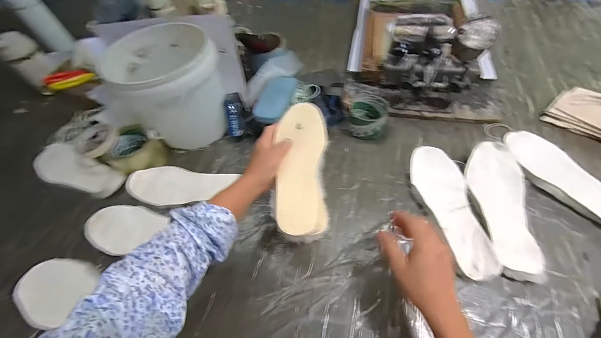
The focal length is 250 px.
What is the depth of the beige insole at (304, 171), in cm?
42.7
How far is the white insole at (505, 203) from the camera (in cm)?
44.2
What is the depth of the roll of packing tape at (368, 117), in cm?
56.7
